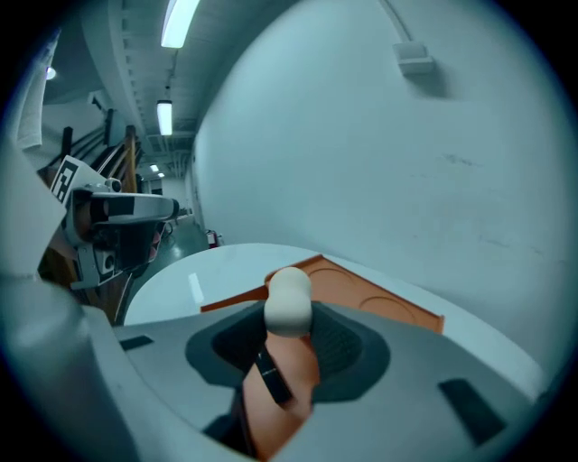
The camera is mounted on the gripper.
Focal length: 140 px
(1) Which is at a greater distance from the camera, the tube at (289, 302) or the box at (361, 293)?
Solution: The box
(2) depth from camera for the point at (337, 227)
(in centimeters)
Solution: 42.5 cm
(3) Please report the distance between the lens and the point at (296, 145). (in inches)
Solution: 18.3 in
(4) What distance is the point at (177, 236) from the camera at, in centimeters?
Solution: 245.5 cm
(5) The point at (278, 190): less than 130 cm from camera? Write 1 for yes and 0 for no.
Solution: 1
